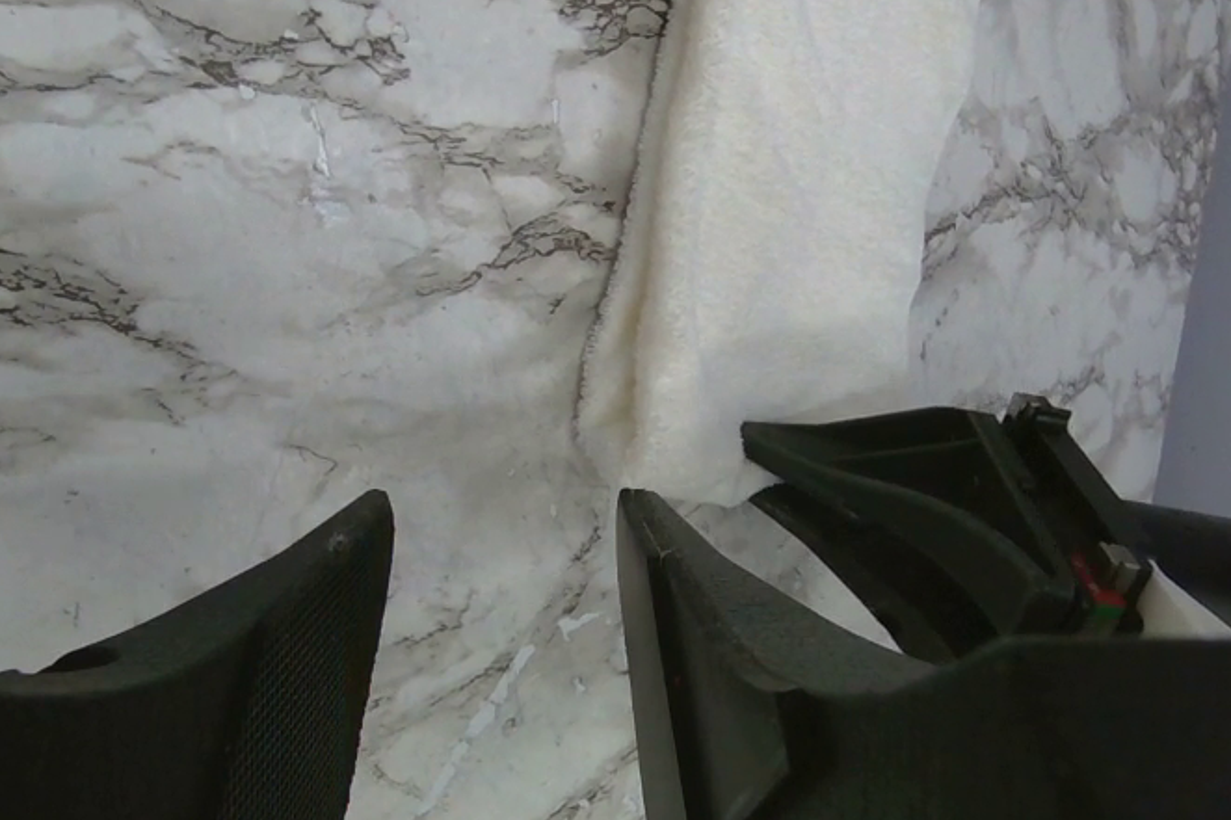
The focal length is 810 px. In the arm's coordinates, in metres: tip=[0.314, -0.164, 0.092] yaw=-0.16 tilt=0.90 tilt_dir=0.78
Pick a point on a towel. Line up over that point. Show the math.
Towel: pixel (817, 47)
Spot straight below the gripper: (327, 430)
Offset right in the picture ≈ 0.176 m
Offset up in the picture ≈ 0.116 m
Picture right, in the arm's axes = (cos(yaw), sin(yaw)) = (cos(-0.16), sin(-0.16)) = (0.987, -0.159)
Picture up, in the arm's axes = (-sin(yaw), cos(yaw)) = (0.159, 0.987)
Move = offset right × picture right + offset up × picture up = 0.176 × (0.987, -0.159) + 0.116 × (0.159, 0.987) = (0.192, 0.087) m
New position = tip + move = (0.314, -0.164) + (0.192, 0.087) = (0.506, -0.077) m
Length of the move = √(0.192² + 0.087²) = 0.211 m
Lined up already (within 0.02 m)? 0.211 ≥ 0.02, so no
